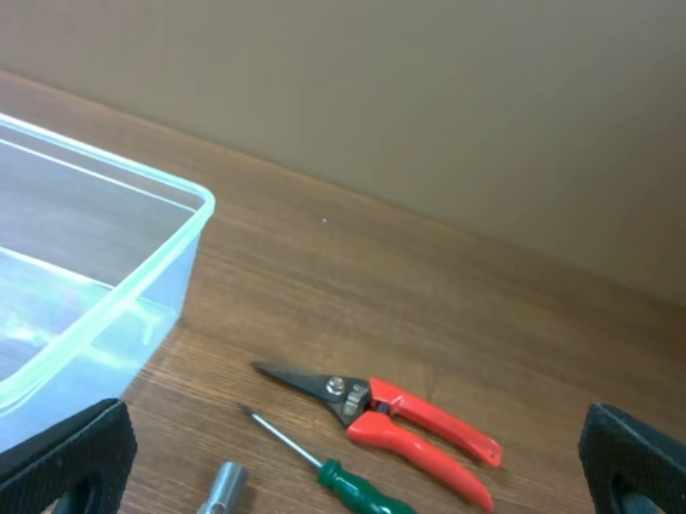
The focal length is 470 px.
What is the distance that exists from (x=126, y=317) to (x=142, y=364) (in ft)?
0.243

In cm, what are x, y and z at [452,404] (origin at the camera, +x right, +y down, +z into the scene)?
(8.1, 10.9, 33.9)

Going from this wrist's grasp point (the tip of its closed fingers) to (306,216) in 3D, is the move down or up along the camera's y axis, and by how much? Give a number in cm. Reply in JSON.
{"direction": "up", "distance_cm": 8.0}

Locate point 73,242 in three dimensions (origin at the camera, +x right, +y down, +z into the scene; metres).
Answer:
(-0.186, -0.010, 0.326)

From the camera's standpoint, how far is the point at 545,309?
503 millimetres

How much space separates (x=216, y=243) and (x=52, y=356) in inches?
10.44

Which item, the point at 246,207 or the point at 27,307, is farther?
the point at 246,207

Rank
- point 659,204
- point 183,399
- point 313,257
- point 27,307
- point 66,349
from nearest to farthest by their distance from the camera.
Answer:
point 66,349
point 183,399
point 27,307
point 313,257
point 659,204

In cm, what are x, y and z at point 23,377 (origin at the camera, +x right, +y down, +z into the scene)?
(-10.5, 4.0, 15.5)

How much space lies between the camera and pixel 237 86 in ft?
1.898

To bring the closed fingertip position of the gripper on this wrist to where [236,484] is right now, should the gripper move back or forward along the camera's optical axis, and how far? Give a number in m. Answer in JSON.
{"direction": "forward", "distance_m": 0.136}

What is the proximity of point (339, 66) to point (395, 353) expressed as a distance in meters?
0.353

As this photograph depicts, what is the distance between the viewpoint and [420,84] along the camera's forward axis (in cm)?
54.1

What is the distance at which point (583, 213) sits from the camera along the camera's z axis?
1.918 feet

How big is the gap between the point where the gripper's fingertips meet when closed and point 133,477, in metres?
0.191

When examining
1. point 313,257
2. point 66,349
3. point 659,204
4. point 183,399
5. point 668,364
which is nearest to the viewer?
point 66,349

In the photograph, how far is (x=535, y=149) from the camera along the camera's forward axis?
0.555 meters

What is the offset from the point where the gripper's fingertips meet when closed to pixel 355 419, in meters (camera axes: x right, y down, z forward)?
(0.005, 0.068, 0.198)

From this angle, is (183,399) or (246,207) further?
(246,207)

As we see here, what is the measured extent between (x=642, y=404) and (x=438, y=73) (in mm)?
403

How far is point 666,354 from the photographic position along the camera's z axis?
50.0 centimetres

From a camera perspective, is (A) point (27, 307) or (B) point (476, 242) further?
(B) point (476, 242)

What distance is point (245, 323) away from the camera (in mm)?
349

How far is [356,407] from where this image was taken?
29.9cm

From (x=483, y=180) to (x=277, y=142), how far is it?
0.885 feet

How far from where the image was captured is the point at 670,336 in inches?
21.38

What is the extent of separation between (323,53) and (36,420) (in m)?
0.480
